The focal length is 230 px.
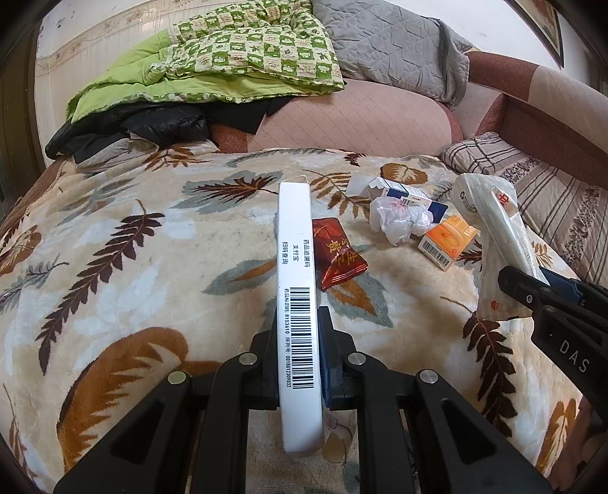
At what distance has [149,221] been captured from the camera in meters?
0.24

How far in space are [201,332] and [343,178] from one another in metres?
0.32

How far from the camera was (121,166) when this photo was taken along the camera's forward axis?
13.26 inches

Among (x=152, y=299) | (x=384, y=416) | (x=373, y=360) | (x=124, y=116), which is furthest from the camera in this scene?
(x=124, y=116)

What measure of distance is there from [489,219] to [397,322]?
0.11 m

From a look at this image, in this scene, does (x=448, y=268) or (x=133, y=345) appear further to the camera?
(x=448, y=268)

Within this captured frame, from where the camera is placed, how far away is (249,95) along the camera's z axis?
42.8 cm

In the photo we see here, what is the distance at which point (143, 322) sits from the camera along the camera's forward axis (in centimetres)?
14.4

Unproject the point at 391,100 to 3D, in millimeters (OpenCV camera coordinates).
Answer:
(253, -433, 524)

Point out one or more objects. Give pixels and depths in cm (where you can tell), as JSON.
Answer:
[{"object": "small white-and-blue carton", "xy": [395, 189], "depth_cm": 26.9}, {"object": "grey quilted cover", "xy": [395, 45]}, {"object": "pink quilted cushion", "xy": [361, 117], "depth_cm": 50.8}, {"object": "dark red foil sweet wrapper", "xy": [340, 255], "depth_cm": 19.4}, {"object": "barcode", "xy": [436, 251], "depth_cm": 23.0}, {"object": "crumpled white tissue wad", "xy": [396, 222], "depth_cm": 22.8}]

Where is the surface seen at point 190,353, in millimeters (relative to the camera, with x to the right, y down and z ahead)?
(-76, 68, 135)

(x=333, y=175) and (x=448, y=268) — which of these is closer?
(x=448, y=268)

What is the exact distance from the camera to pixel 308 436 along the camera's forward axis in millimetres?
61

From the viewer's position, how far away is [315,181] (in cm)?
35.4

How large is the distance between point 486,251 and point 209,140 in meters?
0.56

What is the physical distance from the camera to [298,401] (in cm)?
6.6

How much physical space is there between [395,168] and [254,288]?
424mm

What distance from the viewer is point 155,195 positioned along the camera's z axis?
28.6cm
